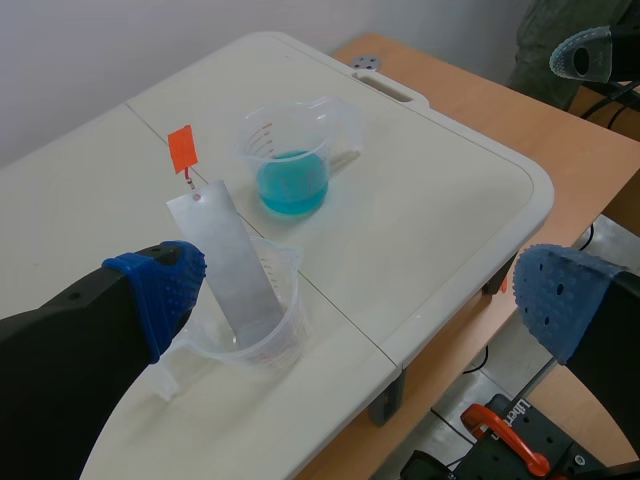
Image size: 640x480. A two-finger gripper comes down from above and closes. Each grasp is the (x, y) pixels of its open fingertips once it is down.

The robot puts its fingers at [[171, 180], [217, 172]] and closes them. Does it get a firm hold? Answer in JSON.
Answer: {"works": true}

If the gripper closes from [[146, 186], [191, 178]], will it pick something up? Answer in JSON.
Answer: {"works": false, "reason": "finger_hits_object"}

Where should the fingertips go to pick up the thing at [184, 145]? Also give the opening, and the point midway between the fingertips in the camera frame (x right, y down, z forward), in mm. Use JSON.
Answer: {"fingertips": [[169, 179], [220, 164]], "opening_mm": 41, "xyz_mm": [-102, -61, 313]}

